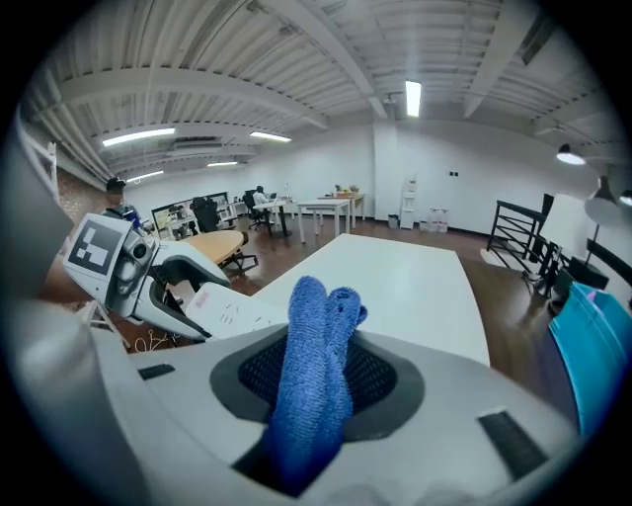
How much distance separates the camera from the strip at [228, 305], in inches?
6.0 in
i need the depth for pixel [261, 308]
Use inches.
5.8 in
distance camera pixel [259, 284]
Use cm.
182.6 cm
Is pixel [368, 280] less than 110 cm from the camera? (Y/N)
Y
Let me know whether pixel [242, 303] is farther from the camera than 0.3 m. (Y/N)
N
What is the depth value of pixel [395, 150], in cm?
260.5 cm
